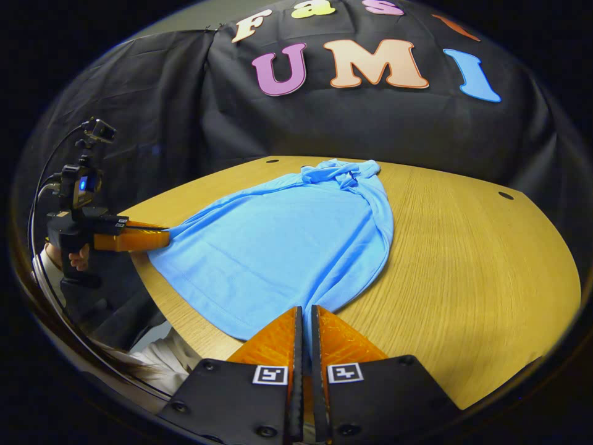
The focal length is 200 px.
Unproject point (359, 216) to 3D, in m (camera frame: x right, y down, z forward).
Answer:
(0.094, -0.010, 0.288)

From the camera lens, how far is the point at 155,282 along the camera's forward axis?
19.1 cm

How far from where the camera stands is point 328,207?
324 millimetres

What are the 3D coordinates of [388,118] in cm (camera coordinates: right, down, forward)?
(31.6, -41.4, 54.8)

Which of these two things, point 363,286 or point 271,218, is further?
point 271,218

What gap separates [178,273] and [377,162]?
690 millimetres

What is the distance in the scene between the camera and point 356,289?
0.165 metres

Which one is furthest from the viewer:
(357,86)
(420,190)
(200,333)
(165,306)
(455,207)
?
(357,86)

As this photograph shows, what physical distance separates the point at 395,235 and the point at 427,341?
0.164m

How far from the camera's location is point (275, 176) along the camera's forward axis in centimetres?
53.7

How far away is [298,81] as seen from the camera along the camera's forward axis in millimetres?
603

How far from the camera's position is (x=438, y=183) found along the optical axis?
415 millimetres

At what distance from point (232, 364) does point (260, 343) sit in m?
0.029

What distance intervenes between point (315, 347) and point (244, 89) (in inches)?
41.13

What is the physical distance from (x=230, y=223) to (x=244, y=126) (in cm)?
77.8

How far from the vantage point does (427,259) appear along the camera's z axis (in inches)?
7.26

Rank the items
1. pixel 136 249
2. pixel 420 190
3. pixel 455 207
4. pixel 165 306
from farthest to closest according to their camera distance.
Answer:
pixel 420 190 > pixel 455 207 > pixel 136 249 > pixel 165 306

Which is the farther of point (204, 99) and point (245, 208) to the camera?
point (204, 99)

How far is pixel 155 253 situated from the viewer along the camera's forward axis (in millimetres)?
240

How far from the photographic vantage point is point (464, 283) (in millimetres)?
140

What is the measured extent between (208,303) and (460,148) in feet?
2.611

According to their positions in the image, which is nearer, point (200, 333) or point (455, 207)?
point (200, 333)

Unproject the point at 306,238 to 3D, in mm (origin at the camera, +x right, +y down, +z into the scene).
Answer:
(12, 24, 251)
